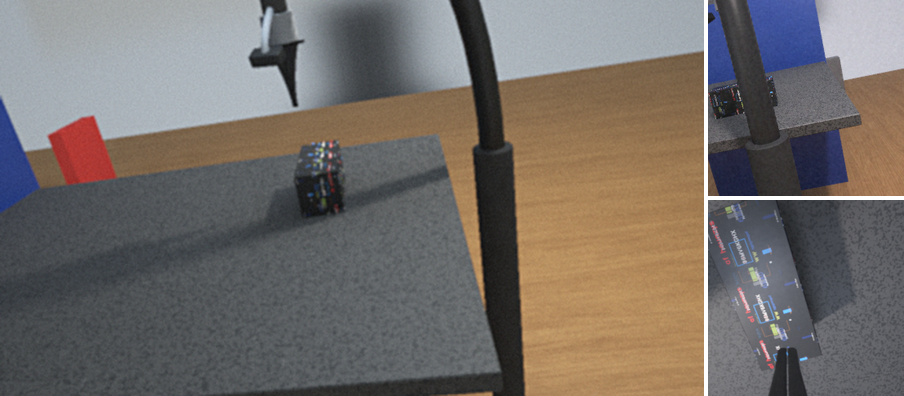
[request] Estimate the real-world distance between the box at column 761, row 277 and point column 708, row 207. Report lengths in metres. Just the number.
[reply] 0.145
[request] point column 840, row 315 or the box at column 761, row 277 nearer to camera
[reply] box at column 761, row 277
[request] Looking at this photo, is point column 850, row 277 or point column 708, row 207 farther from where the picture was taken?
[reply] point column 850, row 277
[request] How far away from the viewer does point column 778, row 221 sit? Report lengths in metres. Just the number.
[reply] 0.197
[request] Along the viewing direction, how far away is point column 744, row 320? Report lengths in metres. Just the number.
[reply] 0.230
